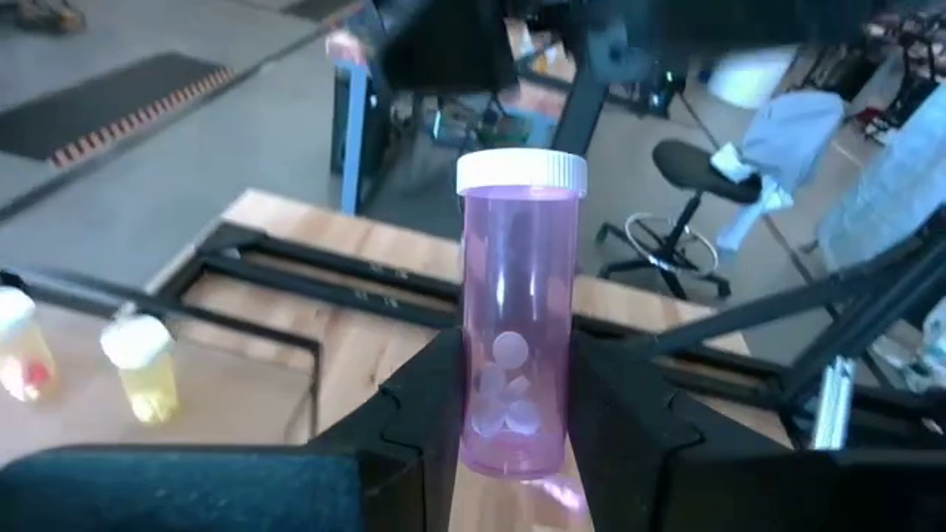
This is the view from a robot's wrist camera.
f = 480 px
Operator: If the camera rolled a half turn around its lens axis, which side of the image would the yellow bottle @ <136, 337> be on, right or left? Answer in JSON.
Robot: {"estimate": "right"}
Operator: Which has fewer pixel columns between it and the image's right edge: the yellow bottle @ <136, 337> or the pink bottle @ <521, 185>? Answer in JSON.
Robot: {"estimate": "the pink bottle"}
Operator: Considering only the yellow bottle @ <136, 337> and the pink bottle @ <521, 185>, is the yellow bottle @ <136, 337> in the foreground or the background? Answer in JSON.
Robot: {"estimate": "the background"}
